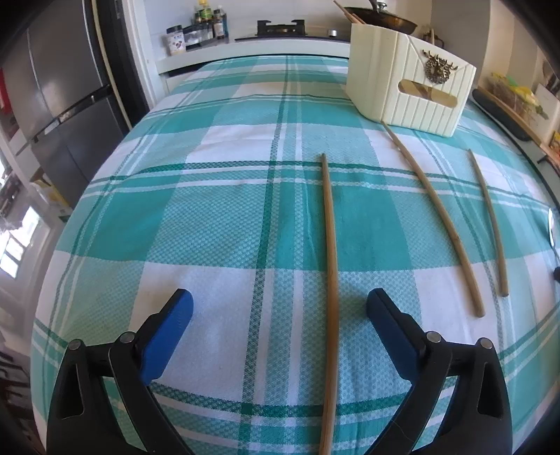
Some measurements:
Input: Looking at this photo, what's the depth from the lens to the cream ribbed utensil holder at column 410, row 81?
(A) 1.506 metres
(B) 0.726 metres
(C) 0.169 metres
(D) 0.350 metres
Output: (C)
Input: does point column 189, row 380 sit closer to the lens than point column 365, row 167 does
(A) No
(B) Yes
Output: (B)
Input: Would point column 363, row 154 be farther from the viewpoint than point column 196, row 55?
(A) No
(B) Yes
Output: (A)
